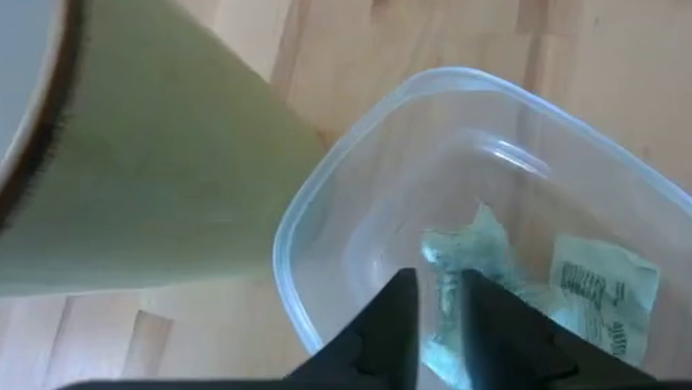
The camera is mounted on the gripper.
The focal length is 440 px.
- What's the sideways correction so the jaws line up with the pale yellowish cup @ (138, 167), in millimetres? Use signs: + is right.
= -65
